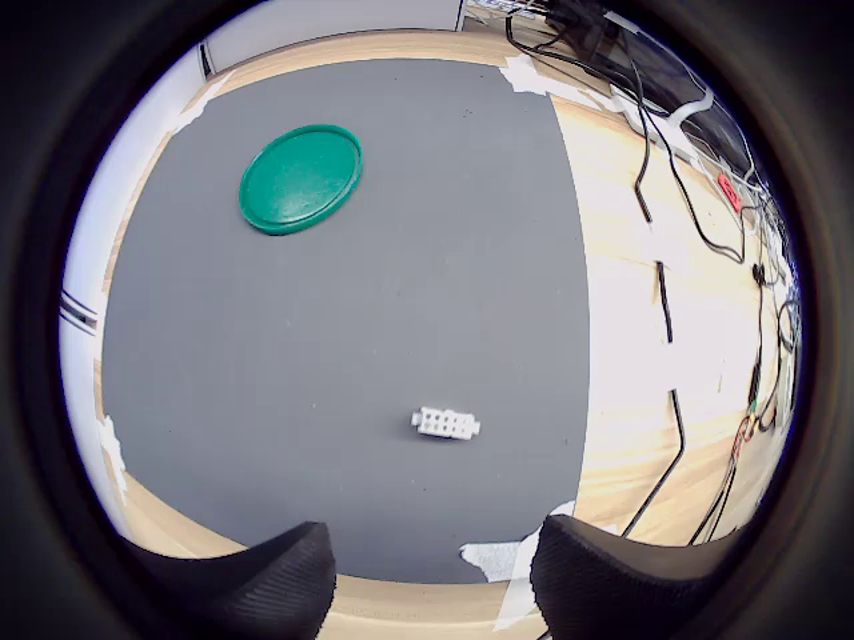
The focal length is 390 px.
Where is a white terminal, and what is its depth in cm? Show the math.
Location: (449, 424)
Endpoints: (411, 419), (479, 428)
Size in pixels = √((479 − 411)² + (428 − 419)²) = 69 px
Actual size ≈ 3.1 cm
Depth = focal length × actual size / size in pixels = 390 × 3.1 / 69 = 17.5 cm
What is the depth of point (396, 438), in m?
0.180
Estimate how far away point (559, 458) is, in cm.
18.1
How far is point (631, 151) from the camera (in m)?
0.230
